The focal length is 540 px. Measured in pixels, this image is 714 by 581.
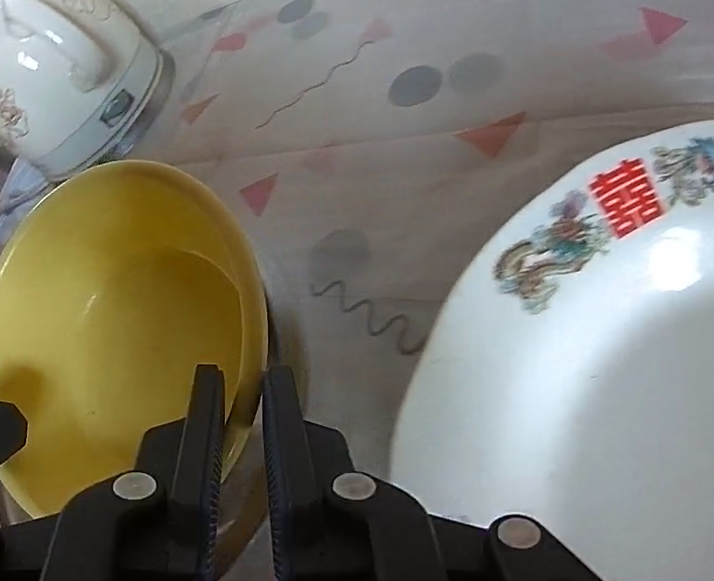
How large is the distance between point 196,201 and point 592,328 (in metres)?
0.125

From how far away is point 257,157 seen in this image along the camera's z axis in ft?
0.993

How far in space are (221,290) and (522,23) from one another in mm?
219

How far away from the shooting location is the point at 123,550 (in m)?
0.065

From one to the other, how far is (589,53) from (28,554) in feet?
0.922

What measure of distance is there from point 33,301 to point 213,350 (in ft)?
0.234

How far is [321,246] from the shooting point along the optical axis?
9.98 inches

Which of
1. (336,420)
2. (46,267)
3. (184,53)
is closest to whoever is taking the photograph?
(46,267)

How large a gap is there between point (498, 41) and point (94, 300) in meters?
0.235

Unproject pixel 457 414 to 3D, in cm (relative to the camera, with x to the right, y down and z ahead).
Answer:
(2.9, 3.5, 14.8)

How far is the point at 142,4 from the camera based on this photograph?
411mm

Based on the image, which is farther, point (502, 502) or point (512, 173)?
point (512, 173)

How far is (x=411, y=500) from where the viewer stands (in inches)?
3.17

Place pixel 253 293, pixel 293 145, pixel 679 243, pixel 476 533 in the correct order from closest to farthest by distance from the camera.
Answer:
pixel 476 533, pixel 253 293, pixel 679 243, pixel 293 145

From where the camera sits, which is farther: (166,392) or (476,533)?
(166,392)

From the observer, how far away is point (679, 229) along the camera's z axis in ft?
0.486

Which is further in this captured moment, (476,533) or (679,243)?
(679,243)

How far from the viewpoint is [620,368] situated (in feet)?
0.510

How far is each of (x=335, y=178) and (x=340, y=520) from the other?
21.3cm

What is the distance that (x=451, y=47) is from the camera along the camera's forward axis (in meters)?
0.274

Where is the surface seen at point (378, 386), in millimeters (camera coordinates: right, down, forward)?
(9, 38, 211)

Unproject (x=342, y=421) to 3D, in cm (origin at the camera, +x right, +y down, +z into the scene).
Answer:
(-0.5, 5.2, 21.0)

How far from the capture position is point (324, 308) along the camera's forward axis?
238 mm
